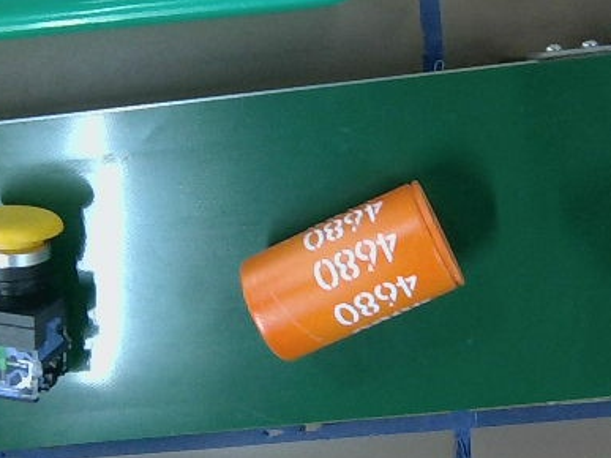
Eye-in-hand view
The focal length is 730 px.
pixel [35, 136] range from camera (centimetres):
32.2
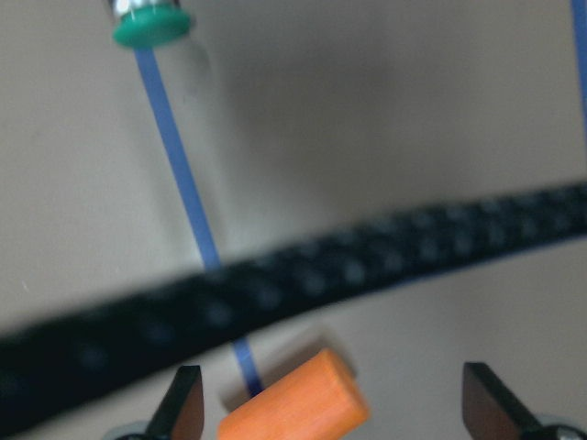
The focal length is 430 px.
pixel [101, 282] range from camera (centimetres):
24.5
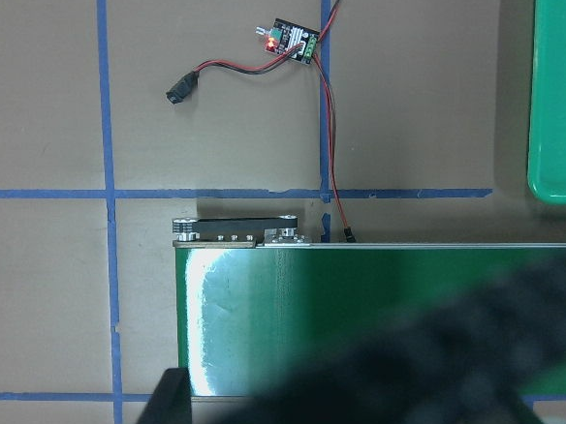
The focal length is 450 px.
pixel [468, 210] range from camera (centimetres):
50.0
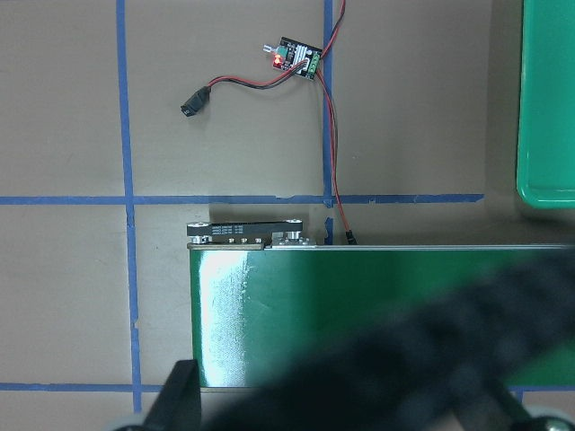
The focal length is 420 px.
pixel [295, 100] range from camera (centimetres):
49.0
